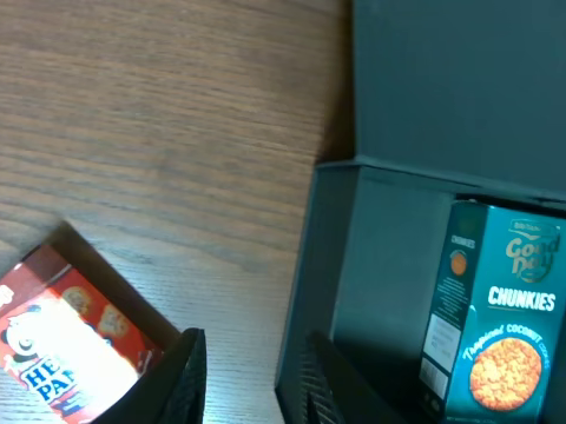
fingertips to the box seen at (43, 323) (metres)	0.19
